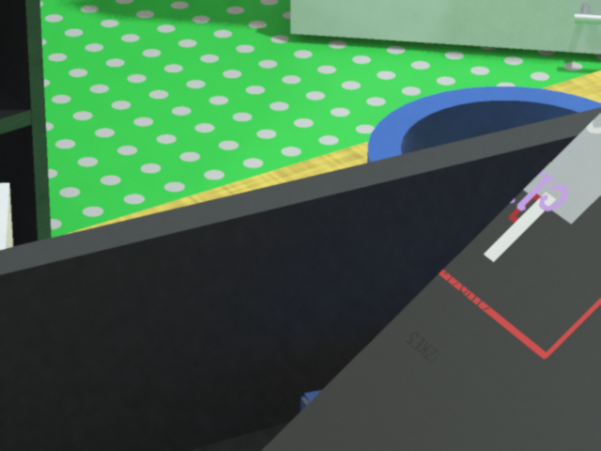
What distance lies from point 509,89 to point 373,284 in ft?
0.568

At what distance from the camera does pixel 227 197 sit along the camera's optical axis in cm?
66.5

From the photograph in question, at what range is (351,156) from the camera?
2.783 feet

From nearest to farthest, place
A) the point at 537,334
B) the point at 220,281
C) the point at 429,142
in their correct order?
the point at 537,334 → the point at 220,281 → the point at 429,142

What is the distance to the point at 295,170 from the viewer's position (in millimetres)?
839

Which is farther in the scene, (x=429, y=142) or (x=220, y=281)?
(x=429, y=142)

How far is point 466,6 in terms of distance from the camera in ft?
8.111

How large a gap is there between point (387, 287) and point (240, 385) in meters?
0.051

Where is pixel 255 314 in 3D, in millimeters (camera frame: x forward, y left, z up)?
(674, 12, -25)

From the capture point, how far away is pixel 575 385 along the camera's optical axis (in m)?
0.494

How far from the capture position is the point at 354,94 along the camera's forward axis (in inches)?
95.11

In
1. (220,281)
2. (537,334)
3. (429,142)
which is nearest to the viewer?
(537,334)

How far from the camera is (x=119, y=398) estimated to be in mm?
665

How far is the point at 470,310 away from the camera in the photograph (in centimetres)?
52.6

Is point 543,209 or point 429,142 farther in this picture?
point 429,142

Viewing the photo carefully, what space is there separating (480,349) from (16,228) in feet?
5.023

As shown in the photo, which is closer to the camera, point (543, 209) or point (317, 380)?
point (543, 209)

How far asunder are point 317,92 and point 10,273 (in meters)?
1.798

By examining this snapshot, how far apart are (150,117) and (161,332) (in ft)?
5.623

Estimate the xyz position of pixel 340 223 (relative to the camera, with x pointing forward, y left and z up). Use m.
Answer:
(0.674, -0.011, 0.001)

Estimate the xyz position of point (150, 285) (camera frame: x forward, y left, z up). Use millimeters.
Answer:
(652, 41, -16)

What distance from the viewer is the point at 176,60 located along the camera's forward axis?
97.64 inches

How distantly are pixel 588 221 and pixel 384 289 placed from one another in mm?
175
